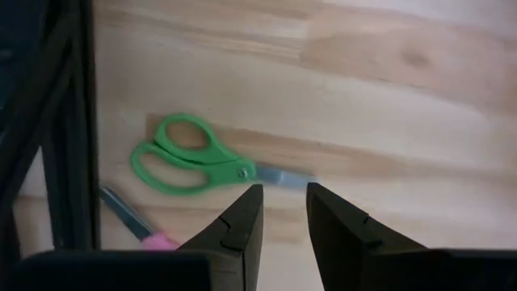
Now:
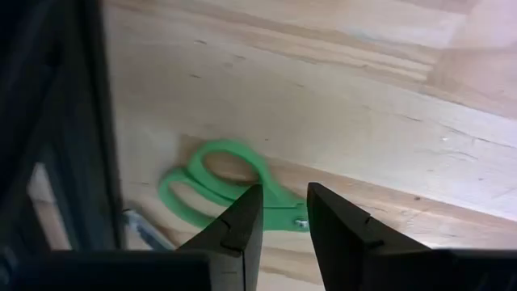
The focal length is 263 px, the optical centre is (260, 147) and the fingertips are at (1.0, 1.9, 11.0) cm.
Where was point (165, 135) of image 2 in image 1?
[136, 115]
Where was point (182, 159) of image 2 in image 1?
[148, 134]
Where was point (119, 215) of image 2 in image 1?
[95, 197]
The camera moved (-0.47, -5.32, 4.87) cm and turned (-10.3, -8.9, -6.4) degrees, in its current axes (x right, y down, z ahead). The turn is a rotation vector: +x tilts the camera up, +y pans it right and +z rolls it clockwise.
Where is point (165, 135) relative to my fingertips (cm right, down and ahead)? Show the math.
In image 1: (136, 115)
Lens distortion: small
With the camera's turn undone = (136, 115) rotated by (10.3, 8.9, 6.4) degrees = (186, 57)
Parallax in y = 57 - 135 = -78 px
Pixels from centre = 57 - 147 = -90 px
Depth = (focal length × move down - pixels from centre × move ahead) / parallax = (263 × (-5.32) - (-90) × 4.87) / (-78) = (-1399.16 - (-438.3)) / (-78) = -960.86 / (-78) = 12.3 cm
Right of the camera = (x - centre x) × depth / focal length = (165 - 260) × 12.3 / 263 = -4.4 cm
Down from the camera = (y - centre y) × depth / focal length = (135 - 147) × 12.3 / 263 = -0.6 cm
Offset = (right, down, depth) - fingertips = (-4.4, -0.6, 12.3) - (1.0, 1.9, 11.0) = (-5.4, -2.5, 1.3) cm
If I closed now, would that point be between the fingertips? no
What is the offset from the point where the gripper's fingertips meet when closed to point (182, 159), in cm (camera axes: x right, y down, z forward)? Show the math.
In image 1: (148, 134)
Lens distortion: small
With the camera's turn undone = (148, 134) rotated by (10.3, 8.9, 6.4) degrees = (196, 78)
Parallax in y = 78 - 159 = -81 px
Pixels from centre = 78 - 147 = -69 px
Depth = (focal length × move down - pixels from centre × move ahead) / parallax = (263 × (-5.32) - (-69) × 4.87) / (-81) = (-1399.16 - (-336.03)) / (-81) = -1063.13 / (-81) = 13.1 cm
Right of the camera = (x - centre x) × depth / focal length = (182 - 260) × 13.1 / 263 = -3.9 cm
Down from the camera = (y - centre y) × depth / focal length = (159 - 147) × 13.1 / 263 = 0.6 cm
Offset = (right, down, depth) - fingertips = (-3.9, 0.6, 13.1) - (1.0, 1.9, 11.0) = (-4.9, -1.3, 2.1) cm
If I closed now, would that point be between the fingertips? no
